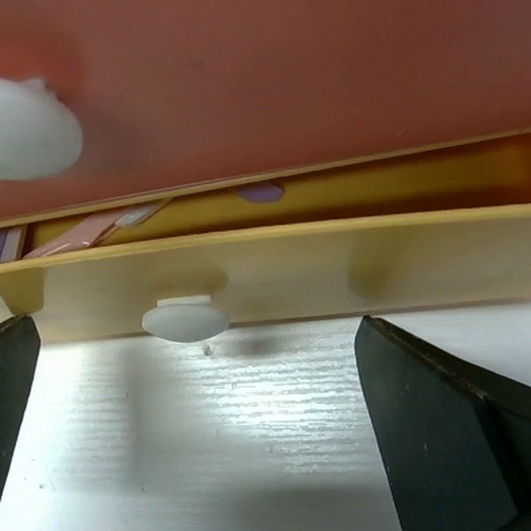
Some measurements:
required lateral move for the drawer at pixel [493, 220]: right
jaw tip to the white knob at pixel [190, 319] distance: 2.3 cm
